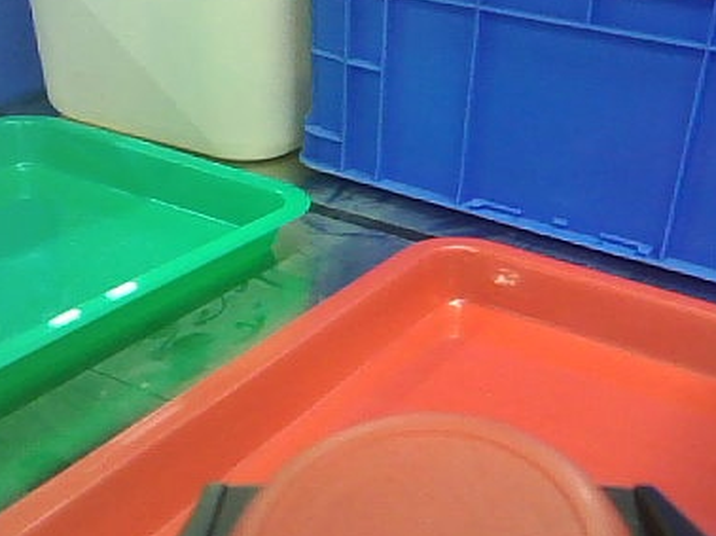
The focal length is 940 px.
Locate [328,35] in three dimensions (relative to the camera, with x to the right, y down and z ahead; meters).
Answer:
(-0.018, -0.154, 0.628)

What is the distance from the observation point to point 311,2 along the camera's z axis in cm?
62.9

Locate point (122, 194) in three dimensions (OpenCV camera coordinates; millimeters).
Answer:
(-152, -48, 626)

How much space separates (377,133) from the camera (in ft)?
2.07

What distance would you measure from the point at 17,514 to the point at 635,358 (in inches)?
11.37

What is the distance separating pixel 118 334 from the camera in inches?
17.86

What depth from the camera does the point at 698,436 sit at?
0.40 metres

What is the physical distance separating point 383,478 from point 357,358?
35.3 cm

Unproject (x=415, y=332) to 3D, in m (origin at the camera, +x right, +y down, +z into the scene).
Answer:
(0.030, 0.033, 0.475)

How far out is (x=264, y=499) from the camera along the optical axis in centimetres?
8.9

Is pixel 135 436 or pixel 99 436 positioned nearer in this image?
pixel 135 436

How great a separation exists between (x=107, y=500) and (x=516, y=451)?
0.862 ft

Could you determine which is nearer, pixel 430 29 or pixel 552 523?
pixel 552 523

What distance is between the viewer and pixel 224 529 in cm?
10.7

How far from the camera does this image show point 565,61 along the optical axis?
1.767 ft

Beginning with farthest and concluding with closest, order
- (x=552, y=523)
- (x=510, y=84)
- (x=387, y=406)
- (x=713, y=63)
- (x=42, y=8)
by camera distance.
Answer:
(x=42, y=8)
(x=510, y=84)
(x=713, y=63)
(x=387, y=406)
(x=552, y=523)

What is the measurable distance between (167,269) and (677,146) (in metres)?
0.29

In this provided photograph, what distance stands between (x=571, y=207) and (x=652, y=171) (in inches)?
2.25

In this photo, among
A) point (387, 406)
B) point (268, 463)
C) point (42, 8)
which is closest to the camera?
point (268, 463)

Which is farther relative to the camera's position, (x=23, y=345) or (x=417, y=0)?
(x=417, y=0)

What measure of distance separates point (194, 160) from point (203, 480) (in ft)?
0.95

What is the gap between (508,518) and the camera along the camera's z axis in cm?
8.5

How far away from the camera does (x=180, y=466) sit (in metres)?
0.35
